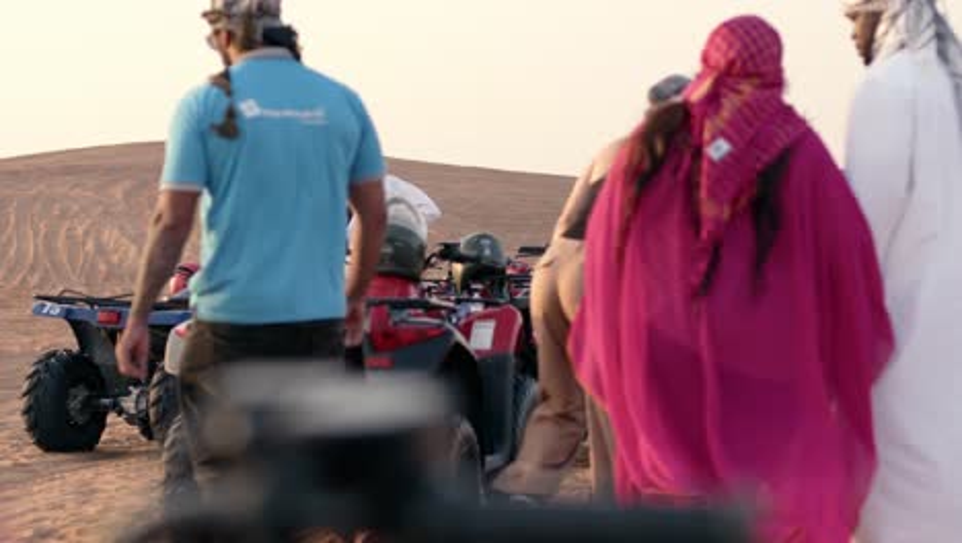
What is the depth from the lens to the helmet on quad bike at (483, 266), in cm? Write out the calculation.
Edges: (452, 279), (506, 257)
Actual span across the view ≈ 30.7 cm
Span in pixels = sqrt((506 - 452)^2 + (279 - 257)^2) = 58 px
Focal length ≈ 3380 px
Depth = focal length * actual span / span in pixels = 3380 * 30.7 / 58 = 1789.1 cm
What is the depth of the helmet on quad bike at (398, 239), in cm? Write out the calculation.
Edges: (405, 199), (394, 275)
Actual span across the view ≈ 31.6 cm
Span in pixels = sqrt((405 - 394)^2 + (275 - 199)^2) = 77 px
Depth = focal length * actual span / span in pixels = 3380 * 31.6 / 77 = 1387.1 cm
